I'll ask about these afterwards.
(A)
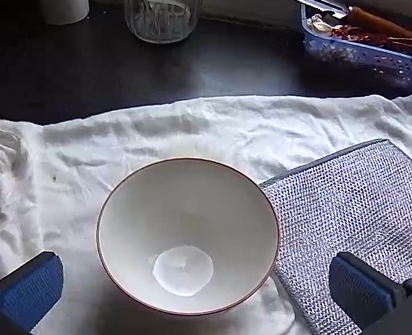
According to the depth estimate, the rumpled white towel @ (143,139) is 39 cm from the camera.
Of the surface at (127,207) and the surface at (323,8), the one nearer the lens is the surface at (127,207).
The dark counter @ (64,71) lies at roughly 45 cm from the camera.
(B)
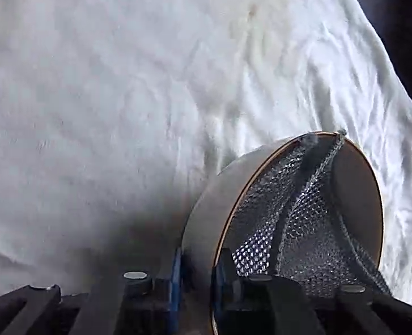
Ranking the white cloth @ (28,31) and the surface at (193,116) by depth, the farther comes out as the surface at (193,116).
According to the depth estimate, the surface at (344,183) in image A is 36 cm from the camera.
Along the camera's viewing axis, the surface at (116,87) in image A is 44 cm out.
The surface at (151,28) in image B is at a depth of 19 cm.
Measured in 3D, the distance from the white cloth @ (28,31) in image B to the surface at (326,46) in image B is 20 cm.
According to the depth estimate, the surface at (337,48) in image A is 44 cm from the camera.
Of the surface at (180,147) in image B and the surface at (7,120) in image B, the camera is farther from the surface at (180,147) in image B.
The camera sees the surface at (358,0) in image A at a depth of 49 cm.
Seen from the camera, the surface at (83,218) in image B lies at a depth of 17 cm.
